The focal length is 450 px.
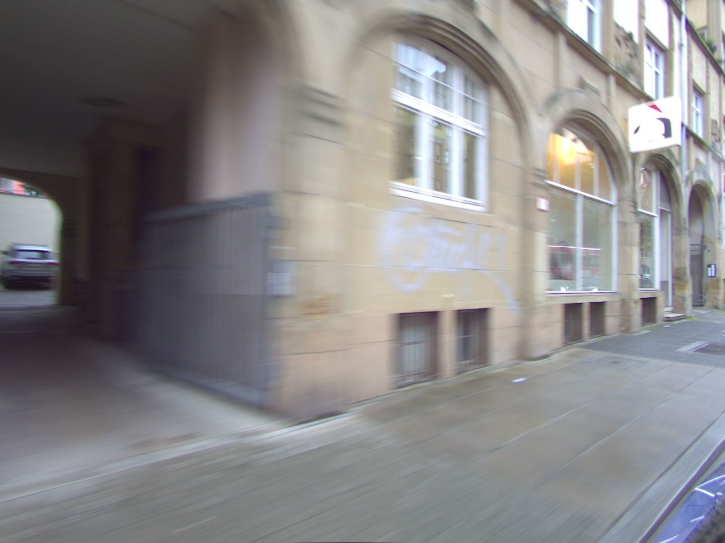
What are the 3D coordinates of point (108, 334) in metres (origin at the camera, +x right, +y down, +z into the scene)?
(-4.77, 1.15, 8.32)

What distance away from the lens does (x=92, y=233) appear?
32.0 ft

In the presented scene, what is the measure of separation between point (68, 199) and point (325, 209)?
12796mm

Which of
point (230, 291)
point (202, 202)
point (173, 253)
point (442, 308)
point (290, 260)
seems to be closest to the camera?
point (290, 260)

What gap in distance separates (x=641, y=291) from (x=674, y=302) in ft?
13.0

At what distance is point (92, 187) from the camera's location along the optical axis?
9.75 metres

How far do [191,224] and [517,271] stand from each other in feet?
16.0

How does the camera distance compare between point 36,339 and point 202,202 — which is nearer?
point 202,202

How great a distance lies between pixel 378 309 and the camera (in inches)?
200

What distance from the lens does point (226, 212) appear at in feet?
15.7

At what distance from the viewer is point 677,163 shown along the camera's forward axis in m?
12.6

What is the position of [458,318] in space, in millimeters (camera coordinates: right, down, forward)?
(1377, 645, 6508)

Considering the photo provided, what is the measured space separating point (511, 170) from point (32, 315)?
11.4 metres

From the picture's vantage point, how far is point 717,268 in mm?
16169

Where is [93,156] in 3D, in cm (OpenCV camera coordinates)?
(-596, -245, 973)

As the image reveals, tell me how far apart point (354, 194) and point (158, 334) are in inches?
122

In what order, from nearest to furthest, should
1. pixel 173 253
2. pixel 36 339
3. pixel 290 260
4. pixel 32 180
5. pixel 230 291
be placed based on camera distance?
pixel 290 260 → pixel 230 291 → pixel 173 253 → pixel 36 339 → pixel 32 180

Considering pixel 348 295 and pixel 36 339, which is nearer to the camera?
pixel 348 295

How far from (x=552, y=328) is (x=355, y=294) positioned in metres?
4.15

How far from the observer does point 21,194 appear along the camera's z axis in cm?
2262

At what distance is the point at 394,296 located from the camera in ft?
17.3

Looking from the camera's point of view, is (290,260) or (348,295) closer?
(290,260)

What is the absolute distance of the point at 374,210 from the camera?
5.04 metres
